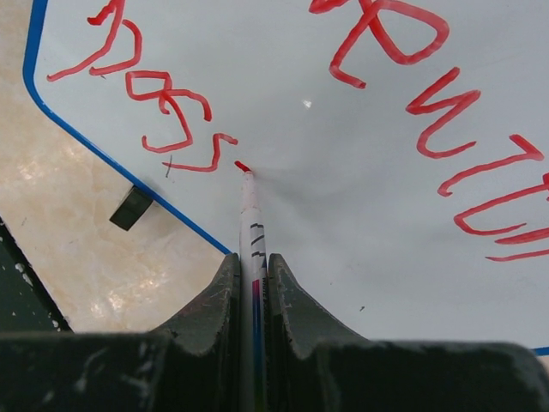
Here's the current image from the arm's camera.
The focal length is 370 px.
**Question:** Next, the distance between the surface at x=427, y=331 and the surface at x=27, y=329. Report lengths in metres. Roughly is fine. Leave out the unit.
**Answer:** 0.26

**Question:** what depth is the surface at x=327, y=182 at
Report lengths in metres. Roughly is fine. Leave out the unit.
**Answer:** 0.17

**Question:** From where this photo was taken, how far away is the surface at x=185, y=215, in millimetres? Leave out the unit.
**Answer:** 223

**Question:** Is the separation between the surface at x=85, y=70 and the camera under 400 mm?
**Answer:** yes

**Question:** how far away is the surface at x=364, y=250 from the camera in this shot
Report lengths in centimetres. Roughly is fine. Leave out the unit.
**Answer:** 19

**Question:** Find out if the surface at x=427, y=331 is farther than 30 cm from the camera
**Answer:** no

